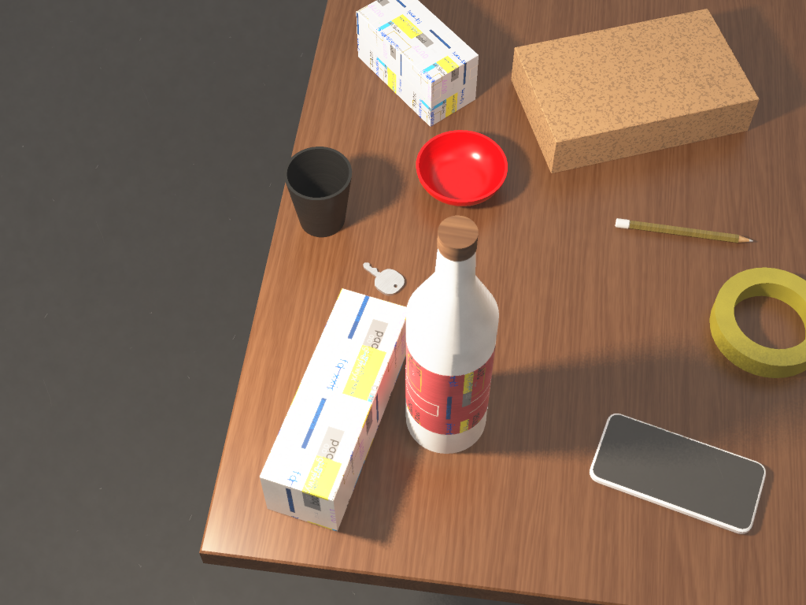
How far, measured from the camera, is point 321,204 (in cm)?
119.2

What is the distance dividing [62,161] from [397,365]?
122.1 centimetres

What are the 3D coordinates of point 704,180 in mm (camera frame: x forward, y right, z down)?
(1295, 324, -131)

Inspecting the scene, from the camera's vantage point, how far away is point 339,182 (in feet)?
4.077

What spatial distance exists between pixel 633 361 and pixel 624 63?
1.139 ft

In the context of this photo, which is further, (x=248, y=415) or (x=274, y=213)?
(x=274, y=213)

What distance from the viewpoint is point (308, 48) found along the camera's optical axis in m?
2.310

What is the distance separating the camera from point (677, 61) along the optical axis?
131.5cm

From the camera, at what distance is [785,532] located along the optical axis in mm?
1081

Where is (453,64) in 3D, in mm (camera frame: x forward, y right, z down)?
(1287, 54, -254)

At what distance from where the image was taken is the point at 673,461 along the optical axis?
111.0 cm

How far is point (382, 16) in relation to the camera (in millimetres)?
1326

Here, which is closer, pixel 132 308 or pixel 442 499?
pixel 442 499

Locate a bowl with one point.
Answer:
(461, 168)

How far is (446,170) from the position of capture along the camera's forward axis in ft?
4.256

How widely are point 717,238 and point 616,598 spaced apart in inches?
15.90

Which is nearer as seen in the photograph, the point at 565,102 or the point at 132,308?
the point at 565,102

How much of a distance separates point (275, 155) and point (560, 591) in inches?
50.54
